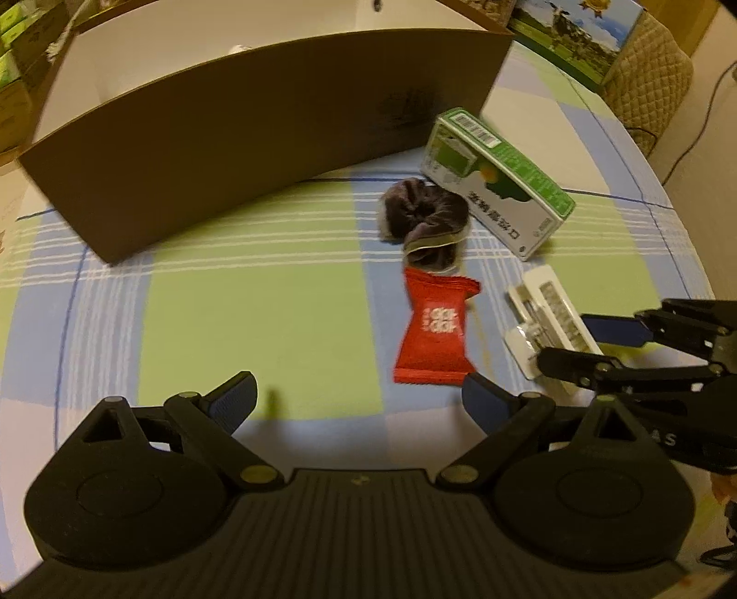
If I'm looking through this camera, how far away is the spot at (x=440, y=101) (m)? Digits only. 0.234
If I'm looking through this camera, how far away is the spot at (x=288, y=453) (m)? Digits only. 0.170
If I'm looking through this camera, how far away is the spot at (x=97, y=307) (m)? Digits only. 0.190
